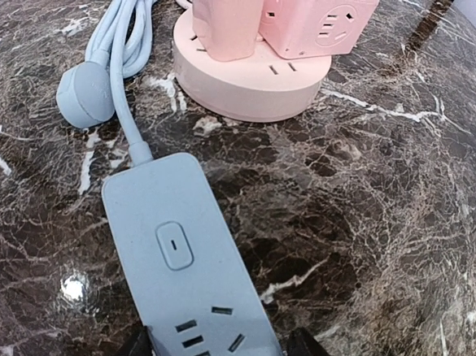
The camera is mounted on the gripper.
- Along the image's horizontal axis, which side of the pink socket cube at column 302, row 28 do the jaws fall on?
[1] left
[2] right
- 1
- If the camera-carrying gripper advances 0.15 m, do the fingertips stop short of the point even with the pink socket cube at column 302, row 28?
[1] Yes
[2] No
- 2
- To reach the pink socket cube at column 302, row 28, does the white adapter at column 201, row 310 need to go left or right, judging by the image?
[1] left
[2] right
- 2
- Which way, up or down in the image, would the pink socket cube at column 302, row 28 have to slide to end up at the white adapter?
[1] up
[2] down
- 2
